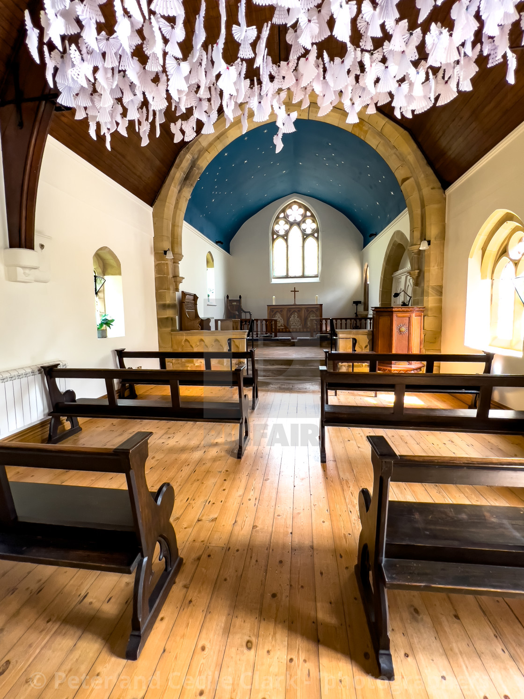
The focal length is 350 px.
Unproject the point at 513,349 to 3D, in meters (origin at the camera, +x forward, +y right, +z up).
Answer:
(4.05, 2.92, 0.01)

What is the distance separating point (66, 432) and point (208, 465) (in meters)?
1.59

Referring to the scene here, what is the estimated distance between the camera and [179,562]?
1659 millimetres

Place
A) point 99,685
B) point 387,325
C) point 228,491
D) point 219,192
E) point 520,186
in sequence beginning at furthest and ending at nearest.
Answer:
point 219,192, point 387,325, point 520,186, point 228,491, point 99,685

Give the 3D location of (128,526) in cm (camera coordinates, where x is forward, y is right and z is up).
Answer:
(135, -51, -68)

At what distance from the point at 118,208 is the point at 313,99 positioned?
3.49 m

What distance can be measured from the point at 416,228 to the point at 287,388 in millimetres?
3215

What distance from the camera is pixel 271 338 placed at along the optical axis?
8641 millimetres

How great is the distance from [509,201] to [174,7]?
3.82 metres

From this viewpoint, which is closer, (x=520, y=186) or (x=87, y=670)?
(x=87, y=670)

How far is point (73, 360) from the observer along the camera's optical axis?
382 centimetres

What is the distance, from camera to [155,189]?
568 cm

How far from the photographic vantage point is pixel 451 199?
5098mm

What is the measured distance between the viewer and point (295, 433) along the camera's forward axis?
3.36m

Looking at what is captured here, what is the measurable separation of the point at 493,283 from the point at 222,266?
7.91m

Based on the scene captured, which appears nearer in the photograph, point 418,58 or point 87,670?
point 87,670

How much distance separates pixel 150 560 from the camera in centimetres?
133

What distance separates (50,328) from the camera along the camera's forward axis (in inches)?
137

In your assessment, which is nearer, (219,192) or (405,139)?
(405,139)

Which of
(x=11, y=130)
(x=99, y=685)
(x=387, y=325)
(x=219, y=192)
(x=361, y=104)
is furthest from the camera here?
(x=219, y=192)

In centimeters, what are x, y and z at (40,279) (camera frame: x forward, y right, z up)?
(329, -208, 66)

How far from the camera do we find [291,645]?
1278 millimetres

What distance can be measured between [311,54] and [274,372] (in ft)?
15.2
